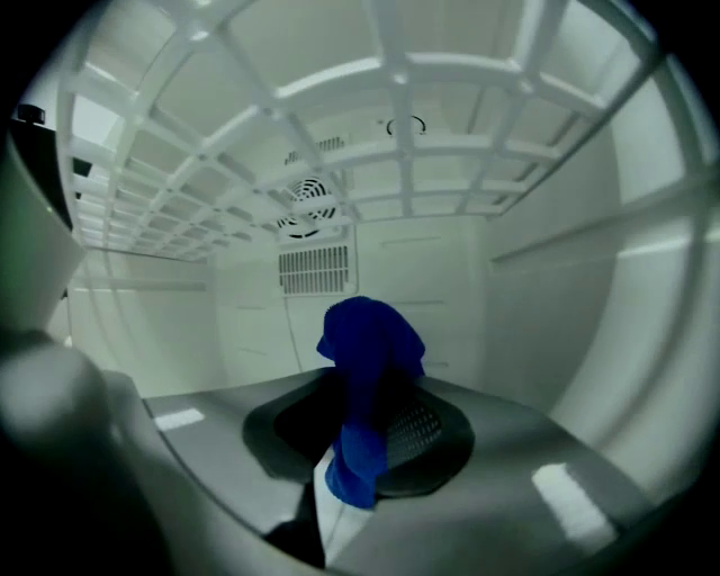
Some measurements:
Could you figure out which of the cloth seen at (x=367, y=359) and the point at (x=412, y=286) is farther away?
point at (x=412, y=286)
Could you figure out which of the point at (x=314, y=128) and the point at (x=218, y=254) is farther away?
point at (x=218, y=254)
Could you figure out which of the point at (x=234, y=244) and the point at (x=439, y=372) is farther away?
point at (x=234, y=244)
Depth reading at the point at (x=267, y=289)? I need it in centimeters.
19.7
